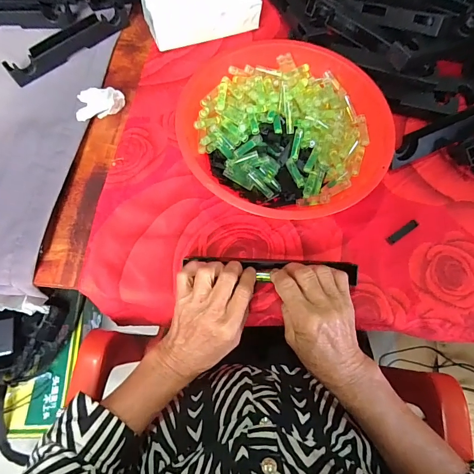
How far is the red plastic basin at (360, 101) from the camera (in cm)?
44.4
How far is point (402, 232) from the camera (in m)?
0.435
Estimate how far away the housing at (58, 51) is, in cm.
51.6
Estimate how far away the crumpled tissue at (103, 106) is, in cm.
47.4
